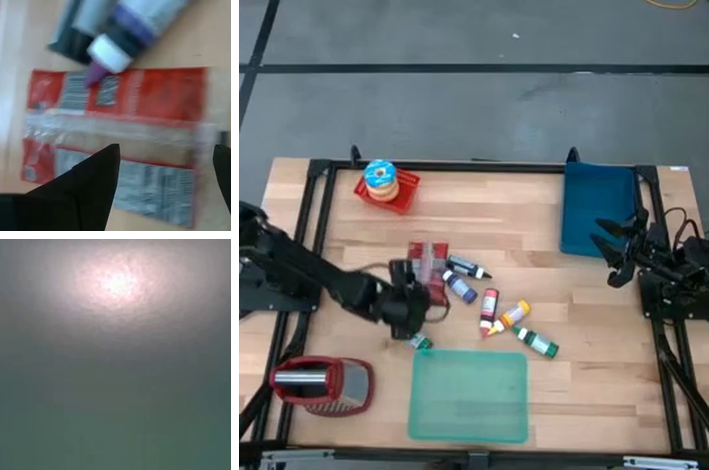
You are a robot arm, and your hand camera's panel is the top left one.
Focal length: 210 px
Compared with the fingertips, the red packet seen at [119, 128] sits off to the side by 32 mm to the left.
The camera sees the red packet seen at [119, 128] at a depth of 166 mm.
